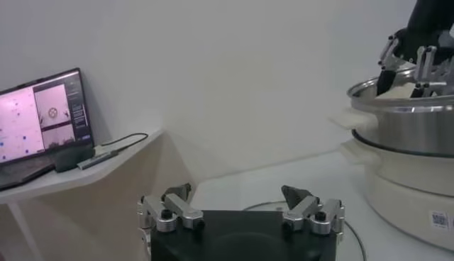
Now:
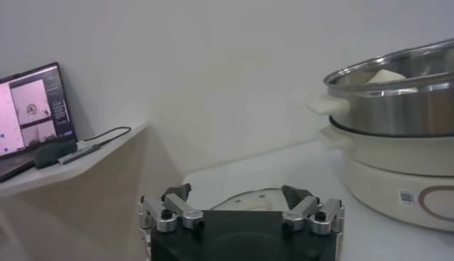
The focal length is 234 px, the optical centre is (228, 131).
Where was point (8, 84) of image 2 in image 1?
[32, 88]
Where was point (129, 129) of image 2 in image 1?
[146, 135]
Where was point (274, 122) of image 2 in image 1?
[291, 132]
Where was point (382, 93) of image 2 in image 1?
[413, 110]
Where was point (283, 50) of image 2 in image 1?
[302, 59]
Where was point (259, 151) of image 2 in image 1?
[274, 161]
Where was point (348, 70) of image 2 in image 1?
[372, 82]
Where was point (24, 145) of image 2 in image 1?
[44, 147]
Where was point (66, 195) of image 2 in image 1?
[81, 198]
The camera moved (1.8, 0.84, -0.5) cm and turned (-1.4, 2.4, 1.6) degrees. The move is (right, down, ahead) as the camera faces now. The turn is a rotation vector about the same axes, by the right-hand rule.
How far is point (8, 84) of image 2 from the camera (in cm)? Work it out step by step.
Match in image 1: (32, 88)
Lens distortion: small
Corrected for the turn = (32, 88) rotated by (1.4, -2.4, -1.6) degrees = (12, 86)
Disparity in x = 12 - 8 = 4 px, too small to triangulate
Depth by eye ≈ 70.8 cm
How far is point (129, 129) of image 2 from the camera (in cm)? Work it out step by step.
Match in image 1: (146, 135)
Lens distortion: small
Corrected for the turn = (146, 135) rotated by (1.4, -2.4, -1.6) degrees = (135, 132)
Disparity in x = 135 - 129 = 6 px, too small to triangulate
Depth by eye ≈ 60.4 cm
